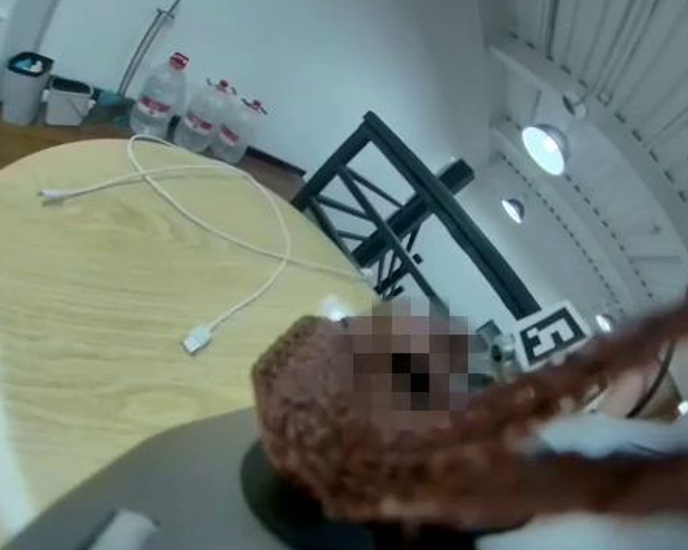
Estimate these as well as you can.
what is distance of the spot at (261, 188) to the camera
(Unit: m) About 0.394m.
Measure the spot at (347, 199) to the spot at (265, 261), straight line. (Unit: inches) About 86.8in.
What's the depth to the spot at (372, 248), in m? About 1.536m.
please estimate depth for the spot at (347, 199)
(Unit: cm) About 236.3cm.
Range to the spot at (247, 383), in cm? About 18.8cm.
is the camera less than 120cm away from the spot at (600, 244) Nope.
